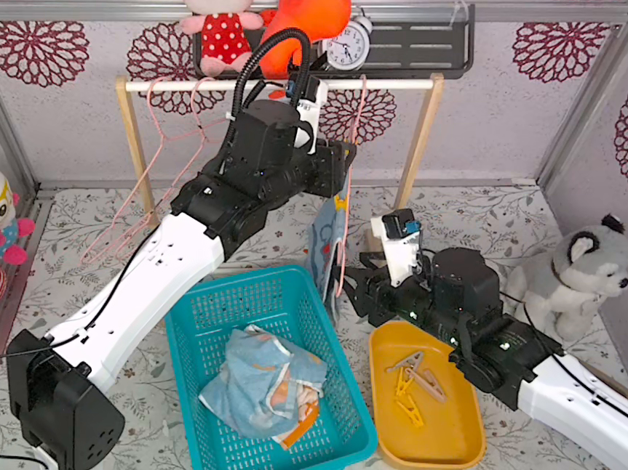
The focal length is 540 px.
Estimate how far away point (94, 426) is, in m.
0.482
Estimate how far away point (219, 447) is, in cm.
86.6
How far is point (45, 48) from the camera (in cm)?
101.7
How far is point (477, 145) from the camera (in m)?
1.208
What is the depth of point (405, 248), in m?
0.657
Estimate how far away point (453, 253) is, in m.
0.596
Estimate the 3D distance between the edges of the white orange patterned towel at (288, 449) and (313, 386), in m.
0.107
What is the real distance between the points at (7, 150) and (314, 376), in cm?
81.6
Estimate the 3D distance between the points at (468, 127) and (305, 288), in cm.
52.9
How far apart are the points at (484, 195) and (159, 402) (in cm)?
83.0
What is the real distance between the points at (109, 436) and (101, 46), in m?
0.759
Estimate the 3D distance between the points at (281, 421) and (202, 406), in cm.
13.2
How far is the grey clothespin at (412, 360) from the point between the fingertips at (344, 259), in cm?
29.9
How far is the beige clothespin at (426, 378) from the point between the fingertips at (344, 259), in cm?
30.7
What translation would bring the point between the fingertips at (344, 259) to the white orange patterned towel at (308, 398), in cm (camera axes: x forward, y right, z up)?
12.7, -4.0, -23.4
